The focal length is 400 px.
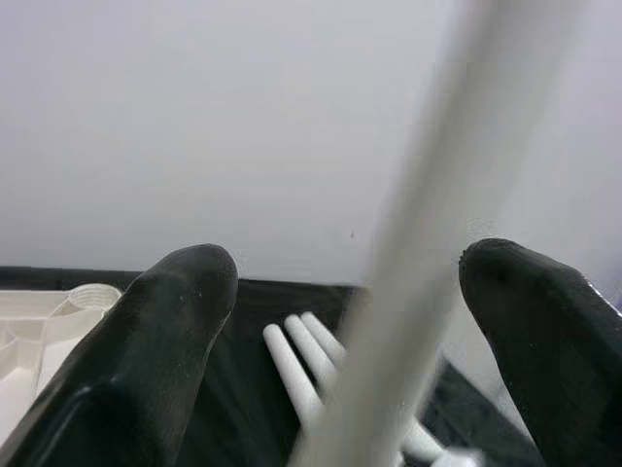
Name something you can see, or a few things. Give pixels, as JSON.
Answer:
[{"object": "upright white leg", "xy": [428, 264]}]

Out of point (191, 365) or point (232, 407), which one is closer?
point (191, 365)

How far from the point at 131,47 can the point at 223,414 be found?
0.443m

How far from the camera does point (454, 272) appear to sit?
10.8 centimetres

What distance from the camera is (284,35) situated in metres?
0.540

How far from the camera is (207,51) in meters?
0.510

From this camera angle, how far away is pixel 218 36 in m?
0.507

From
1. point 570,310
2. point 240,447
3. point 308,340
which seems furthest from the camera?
point 308,340

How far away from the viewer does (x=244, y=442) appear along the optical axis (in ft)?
1.369

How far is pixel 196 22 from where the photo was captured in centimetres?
48.9

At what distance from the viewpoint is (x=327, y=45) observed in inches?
22.43

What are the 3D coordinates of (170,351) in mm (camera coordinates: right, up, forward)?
(-23, -19, 64)

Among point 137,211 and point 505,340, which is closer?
point 505,340

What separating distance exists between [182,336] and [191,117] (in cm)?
52.2

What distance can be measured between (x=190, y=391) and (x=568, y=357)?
0.066 m

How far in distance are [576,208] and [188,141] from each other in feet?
2.511

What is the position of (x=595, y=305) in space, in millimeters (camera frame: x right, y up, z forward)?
(47, -12, 66)

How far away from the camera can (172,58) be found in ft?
1.629
